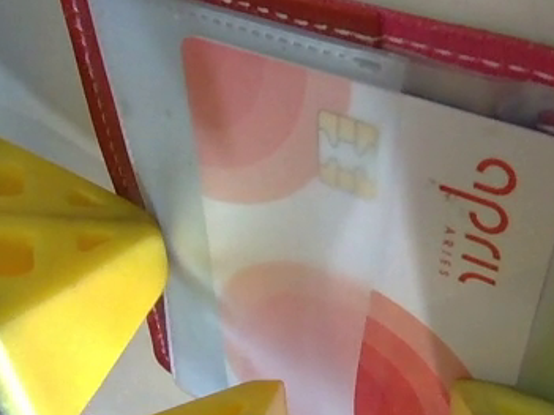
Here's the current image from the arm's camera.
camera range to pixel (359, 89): 76 mm
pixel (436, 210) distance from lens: 77 mm
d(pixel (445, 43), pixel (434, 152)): 13 mm
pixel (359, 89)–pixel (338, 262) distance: 29 mm
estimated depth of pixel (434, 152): 73 mm
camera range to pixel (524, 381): 81 mm
